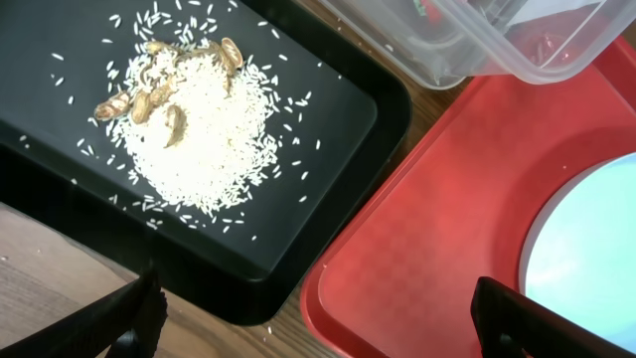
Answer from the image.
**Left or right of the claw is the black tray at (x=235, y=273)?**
left

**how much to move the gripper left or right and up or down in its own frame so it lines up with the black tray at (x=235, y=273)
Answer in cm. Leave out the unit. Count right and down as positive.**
-6.3, 9.9

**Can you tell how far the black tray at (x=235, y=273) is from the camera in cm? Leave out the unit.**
24.4

